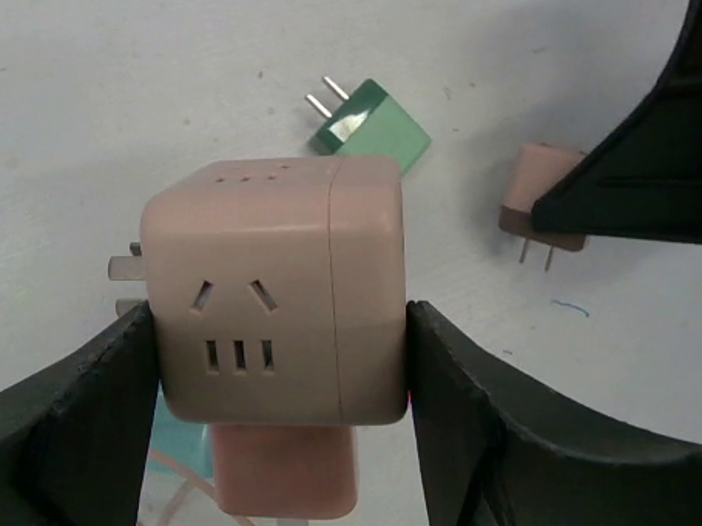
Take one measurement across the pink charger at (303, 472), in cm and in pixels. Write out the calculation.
True size ≈ 3.6 cm
Edge pixels: (213, 471), (355, 473)
Size in pixels = sqrt((355 - 213)^2 + (473 - 471)^2) = 142 px
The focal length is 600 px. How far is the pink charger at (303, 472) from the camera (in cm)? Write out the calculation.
Depth = focal length * true size / size in pixels = 600 * 3.6 / 142 = 15.2 cm
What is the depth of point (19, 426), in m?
0.08
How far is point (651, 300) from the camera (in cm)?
33.8
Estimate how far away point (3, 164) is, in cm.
27.7
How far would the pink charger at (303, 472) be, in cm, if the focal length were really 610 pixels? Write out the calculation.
Depth = focal length * true size / size in pixels = 610 * 3.6 / 142 = 15.5 cm
